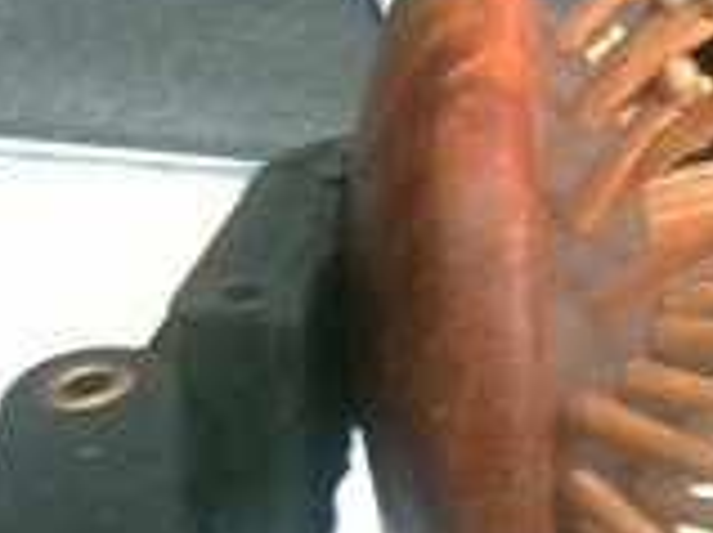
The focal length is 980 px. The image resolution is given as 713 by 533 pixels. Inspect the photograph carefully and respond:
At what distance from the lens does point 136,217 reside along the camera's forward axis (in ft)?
1.280

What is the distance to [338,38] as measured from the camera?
164.9 cm

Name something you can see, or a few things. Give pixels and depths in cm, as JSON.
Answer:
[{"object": "wooden hairbrush", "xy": [473, 387], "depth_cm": 7.1}]

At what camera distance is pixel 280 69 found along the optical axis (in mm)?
1537

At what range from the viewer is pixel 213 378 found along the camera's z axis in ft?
0.262

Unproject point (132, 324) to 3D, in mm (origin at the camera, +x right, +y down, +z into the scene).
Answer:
(-73, 19, 344)

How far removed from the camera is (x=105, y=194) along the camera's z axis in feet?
1.297

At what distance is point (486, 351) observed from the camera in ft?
0.233

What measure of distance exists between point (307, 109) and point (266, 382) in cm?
143.8

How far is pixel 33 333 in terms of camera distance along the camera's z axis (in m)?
0.324

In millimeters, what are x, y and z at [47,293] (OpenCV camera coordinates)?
(-100, 8, 340)

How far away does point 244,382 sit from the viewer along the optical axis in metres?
0.079
